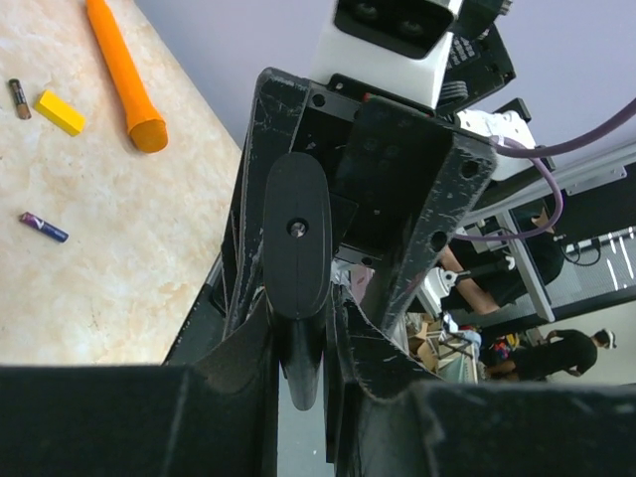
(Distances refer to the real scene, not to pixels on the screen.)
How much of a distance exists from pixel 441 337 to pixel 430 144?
3444 millimetres

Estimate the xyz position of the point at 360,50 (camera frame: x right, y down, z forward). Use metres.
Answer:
(0.018, -0.080, 0.181)

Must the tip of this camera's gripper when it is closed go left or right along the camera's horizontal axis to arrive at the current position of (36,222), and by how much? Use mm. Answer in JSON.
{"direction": "left", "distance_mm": 265}

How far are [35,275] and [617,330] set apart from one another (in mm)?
4942

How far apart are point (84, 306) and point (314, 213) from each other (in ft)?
1.341

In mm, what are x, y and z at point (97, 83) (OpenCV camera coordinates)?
(-289, -202, 552)

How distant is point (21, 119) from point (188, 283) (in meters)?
0.262

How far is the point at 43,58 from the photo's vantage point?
1.600ft

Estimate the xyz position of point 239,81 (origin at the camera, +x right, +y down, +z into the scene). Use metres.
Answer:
(-0.148, -0.295, 0.806)

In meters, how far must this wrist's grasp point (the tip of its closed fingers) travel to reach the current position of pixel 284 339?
0.048

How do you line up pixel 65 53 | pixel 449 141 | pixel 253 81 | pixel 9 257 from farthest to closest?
pixel 253 81, pixel 65 53, pixel 9 257, pixel 449 141

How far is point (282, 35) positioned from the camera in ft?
2.464

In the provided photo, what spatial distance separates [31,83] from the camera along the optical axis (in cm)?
46.2

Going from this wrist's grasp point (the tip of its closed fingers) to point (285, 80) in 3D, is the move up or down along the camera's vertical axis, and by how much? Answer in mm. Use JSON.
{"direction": "up", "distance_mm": 82}

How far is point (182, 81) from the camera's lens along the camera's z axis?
0.734 metres

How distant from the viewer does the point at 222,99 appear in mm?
830

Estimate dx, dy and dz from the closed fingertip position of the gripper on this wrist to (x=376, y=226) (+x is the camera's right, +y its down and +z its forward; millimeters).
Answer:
(32, -25, 64)

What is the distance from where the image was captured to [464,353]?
3121mm

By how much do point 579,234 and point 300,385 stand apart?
1032 millimetres

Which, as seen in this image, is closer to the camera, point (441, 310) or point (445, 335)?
point (441, 310)

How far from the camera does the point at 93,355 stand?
41.1cm

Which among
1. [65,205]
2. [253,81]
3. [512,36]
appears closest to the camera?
[65,205]

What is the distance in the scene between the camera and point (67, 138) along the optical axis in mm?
478

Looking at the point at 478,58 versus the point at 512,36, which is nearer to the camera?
the point at 478,58

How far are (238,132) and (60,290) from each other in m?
0.536

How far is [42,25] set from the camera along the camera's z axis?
0.505m

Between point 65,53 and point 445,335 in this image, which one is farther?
point 445,335
